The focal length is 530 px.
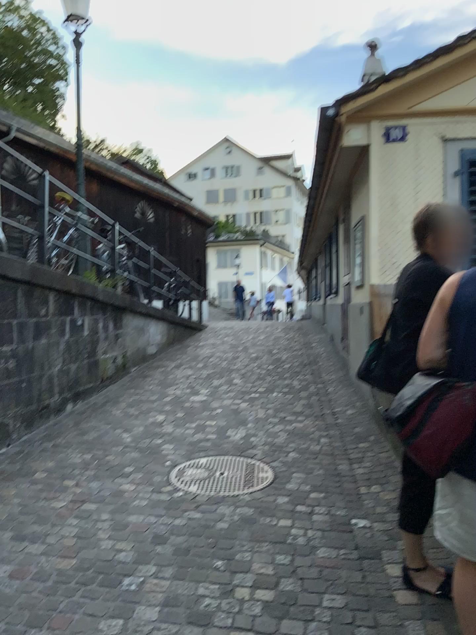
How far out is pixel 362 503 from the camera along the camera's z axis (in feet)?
10.6

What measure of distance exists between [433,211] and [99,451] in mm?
3125

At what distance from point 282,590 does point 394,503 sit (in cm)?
117

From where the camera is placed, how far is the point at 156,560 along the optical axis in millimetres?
2557

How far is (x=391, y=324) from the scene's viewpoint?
228 cm

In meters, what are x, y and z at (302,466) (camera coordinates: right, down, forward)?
(0.48, 1.14, 3.86)

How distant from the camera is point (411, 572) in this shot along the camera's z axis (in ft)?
7.64

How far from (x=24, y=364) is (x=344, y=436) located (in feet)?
9.37

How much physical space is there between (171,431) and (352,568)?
97.0 inches

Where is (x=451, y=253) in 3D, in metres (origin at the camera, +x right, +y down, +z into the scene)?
(0.90, -0.24, 2.22)

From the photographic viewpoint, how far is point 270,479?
362 cm

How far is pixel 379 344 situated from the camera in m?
2.34

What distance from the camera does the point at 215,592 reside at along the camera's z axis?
230 centimetres

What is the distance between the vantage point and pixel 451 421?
1.59 metres

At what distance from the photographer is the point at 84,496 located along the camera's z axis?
10.9ft

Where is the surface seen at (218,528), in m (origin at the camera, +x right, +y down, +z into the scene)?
(-0.10, 1.19, 2.89)

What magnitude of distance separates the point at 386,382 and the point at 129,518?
5.50ft
